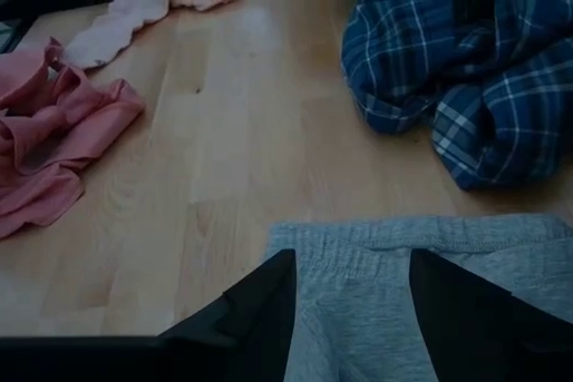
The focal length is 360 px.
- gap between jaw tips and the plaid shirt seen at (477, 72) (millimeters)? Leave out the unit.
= 178
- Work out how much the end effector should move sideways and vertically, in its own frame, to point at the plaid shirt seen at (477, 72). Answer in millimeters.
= 90 right; 52 up
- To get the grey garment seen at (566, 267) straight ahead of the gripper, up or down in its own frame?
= down
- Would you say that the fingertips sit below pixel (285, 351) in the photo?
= no
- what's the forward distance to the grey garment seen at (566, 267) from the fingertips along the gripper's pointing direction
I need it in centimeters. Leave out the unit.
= 6
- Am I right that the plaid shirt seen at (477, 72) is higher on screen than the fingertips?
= yes
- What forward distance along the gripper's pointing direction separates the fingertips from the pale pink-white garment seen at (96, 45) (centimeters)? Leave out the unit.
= 33
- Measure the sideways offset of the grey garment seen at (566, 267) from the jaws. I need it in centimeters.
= 12 right
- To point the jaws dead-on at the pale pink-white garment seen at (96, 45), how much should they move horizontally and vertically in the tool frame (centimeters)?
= 25 left; 8 up
